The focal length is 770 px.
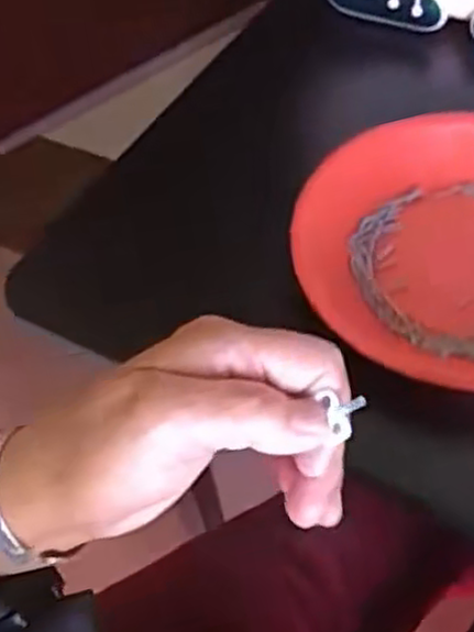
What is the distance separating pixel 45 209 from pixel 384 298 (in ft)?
4.608

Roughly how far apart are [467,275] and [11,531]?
27.7 centimetres

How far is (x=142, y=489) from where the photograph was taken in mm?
251

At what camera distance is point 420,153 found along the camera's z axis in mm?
470

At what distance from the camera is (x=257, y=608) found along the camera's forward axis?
491 millimetres

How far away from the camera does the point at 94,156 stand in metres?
1.707

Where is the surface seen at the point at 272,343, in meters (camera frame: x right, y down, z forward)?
(0.013, 0.010, 0.261)

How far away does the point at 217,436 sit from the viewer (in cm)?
24.4

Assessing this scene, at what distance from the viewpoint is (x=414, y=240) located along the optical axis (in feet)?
1.466

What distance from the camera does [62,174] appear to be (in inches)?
66.97

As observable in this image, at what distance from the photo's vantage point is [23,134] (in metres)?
1.674

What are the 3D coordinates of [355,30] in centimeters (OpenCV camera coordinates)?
(9.1, -20.9, 58.9)

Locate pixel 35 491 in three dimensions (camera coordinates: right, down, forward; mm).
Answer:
(-65, 59, 260)

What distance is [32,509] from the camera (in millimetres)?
262
